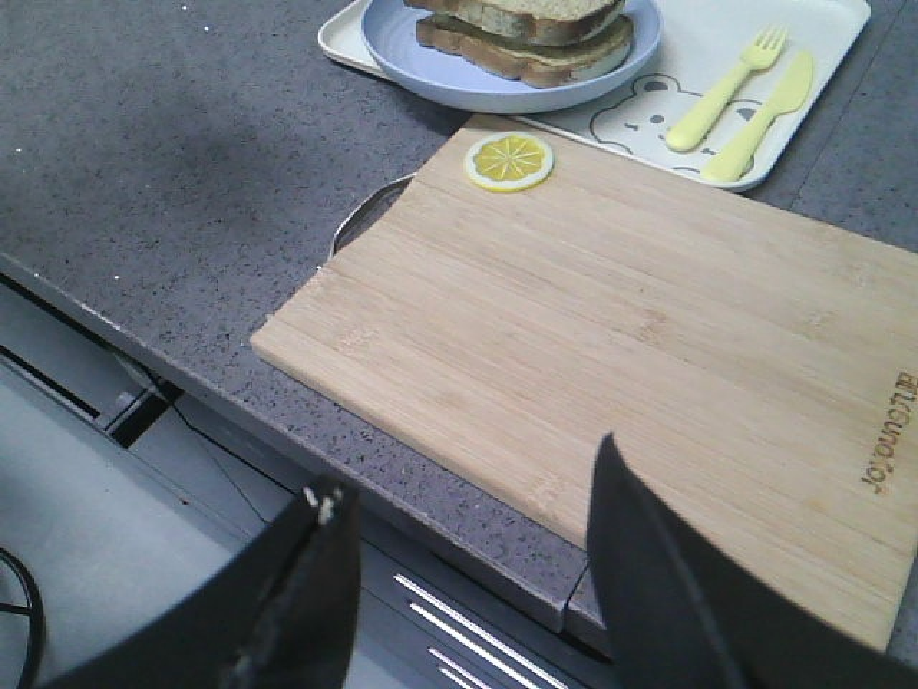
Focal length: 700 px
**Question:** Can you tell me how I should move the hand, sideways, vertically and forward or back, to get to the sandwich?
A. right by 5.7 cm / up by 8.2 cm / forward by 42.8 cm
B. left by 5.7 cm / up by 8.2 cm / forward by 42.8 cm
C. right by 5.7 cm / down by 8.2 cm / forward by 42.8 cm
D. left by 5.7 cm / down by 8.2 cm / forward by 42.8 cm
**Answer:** A.

